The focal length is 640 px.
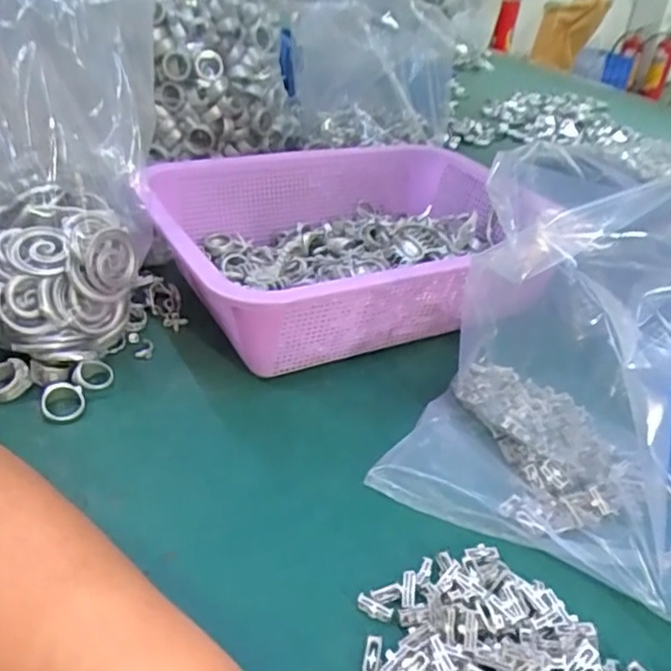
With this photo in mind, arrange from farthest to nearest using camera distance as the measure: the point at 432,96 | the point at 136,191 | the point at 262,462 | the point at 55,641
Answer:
the point at 432,96, the point at 136,191, the point at 262,462, the point at 55,641

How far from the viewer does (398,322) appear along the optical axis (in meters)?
0.435

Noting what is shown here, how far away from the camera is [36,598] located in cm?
20.8

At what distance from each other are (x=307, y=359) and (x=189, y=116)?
29.8 centimetres

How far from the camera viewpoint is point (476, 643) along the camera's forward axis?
0.268m

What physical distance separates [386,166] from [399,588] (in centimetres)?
40.2

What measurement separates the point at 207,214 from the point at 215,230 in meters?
0.023

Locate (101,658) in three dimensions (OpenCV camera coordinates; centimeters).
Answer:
(-7.2, 9.9, 19.7)

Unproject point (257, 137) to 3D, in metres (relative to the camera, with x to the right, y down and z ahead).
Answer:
(-0.075, -0.192, 0.624)

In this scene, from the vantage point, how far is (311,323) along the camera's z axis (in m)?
0.386

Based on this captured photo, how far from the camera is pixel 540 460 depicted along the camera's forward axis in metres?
0.360

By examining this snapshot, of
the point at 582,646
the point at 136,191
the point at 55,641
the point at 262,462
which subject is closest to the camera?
the point at 55,641

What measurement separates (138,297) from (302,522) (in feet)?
0.753

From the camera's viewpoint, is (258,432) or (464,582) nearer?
(464,582)

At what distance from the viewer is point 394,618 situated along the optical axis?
0.919 ft

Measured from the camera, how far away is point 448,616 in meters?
0.274

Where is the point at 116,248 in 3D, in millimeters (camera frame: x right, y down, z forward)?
(-132, -52, 387)

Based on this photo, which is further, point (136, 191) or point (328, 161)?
point (328, 161)

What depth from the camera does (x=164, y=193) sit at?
0.490 m

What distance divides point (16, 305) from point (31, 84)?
123mm

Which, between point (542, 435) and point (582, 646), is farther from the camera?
point (542, 435)

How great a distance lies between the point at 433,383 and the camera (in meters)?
0.423

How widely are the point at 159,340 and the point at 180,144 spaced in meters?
0.240
